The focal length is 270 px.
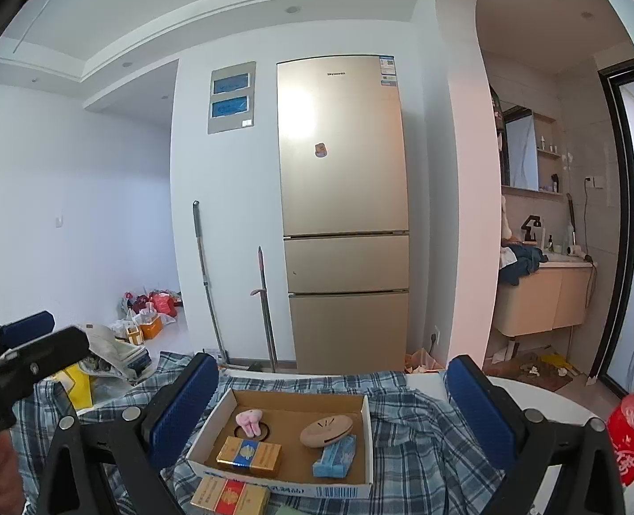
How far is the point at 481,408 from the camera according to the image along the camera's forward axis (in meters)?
0.069

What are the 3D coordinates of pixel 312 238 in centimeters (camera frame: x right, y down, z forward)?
(-2.0, -7.9, 112.8)

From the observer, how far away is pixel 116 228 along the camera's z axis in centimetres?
248.6

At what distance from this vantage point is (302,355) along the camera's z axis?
123.0cm

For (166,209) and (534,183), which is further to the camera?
(166,209)

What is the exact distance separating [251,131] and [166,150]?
98.31 inches

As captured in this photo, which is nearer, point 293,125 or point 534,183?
point 293,125

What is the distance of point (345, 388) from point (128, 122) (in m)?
3.675

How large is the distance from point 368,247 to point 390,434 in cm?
82.9

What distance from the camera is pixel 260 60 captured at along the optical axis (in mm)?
1472

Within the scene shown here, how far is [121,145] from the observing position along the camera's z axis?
2.439 m

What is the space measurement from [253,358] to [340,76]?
6.003 ft

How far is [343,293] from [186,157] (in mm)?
1409

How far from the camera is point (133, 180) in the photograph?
8.927 ft

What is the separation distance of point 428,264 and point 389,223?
0.674 m

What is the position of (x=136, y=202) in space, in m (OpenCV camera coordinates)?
(-2.224, -0.714, 2.792)

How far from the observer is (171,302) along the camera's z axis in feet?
9.243

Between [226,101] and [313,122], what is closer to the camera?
[313,122]

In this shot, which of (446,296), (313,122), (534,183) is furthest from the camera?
(534,183)

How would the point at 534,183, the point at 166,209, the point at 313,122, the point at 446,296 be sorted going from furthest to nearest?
the point at 166,209, the point at 534,183, the point at 446,296, the point at 313,122

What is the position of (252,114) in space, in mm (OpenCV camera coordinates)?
(-418, -922, 1546)

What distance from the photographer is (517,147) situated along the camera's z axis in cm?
145.9

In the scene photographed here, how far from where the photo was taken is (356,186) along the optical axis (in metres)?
1.071
